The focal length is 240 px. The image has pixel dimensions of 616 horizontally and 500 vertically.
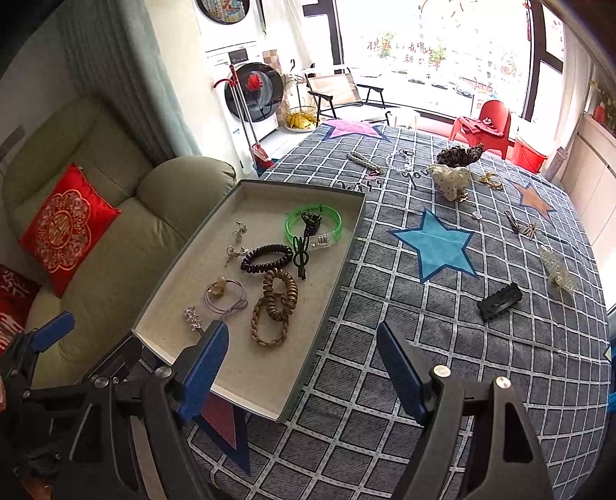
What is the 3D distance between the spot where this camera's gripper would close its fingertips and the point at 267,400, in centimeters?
12.3

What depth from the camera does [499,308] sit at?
204 millimetres

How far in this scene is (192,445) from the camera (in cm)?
17.0

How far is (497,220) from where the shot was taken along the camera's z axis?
28.9 centimetres

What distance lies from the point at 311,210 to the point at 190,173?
44.8 cm

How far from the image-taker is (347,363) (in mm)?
212

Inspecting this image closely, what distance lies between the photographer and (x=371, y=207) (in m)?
0.336

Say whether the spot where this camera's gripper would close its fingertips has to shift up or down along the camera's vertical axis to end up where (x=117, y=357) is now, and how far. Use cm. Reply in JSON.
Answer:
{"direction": "down", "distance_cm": 2.0}

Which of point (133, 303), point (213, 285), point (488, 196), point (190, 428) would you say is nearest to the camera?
point (190, 428)

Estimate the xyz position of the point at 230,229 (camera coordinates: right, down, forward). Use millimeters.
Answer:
(-106, -50, 343)

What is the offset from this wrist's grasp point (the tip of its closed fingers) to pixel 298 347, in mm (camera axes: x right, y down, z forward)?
(-4, 48, 98)

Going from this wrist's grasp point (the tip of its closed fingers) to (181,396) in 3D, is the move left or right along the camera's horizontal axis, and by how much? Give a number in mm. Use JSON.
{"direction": "left", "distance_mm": 42}

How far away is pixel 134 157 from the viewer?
776 millimetres

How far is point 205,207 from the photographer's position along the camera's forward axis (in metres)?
0.553

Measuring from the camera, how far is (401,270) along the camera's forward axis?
0.873 ft

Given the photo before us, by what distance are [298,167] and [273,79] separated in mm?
1551

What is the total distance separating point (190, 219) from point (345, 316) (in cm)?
46.7

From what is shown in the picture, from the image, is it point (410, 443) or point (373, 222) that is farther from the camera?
point (373, 222)

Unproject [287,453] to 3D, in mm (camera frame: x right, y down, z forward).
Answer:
(-12, 173, 165)

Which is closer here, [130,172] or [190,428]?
[190,428]

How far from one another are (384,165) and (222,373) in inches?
16.86

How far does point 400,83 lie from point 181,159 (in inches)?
75.45

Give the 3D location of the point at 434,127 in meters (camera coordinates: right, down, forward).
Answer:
(1.122, -1.147, 1.525)

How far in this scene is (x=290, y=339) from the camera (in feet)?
0.764

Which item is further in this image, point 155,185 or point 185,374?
point 155,185

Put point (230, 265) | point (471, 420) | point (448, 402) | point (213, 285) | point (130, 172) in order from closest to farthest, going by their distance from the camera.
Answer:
point (448, 402) < point (471, 420) < point (213, 285) < point (230, 265) < point (130, 172)

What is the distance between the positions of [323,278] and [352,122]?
51.0cm
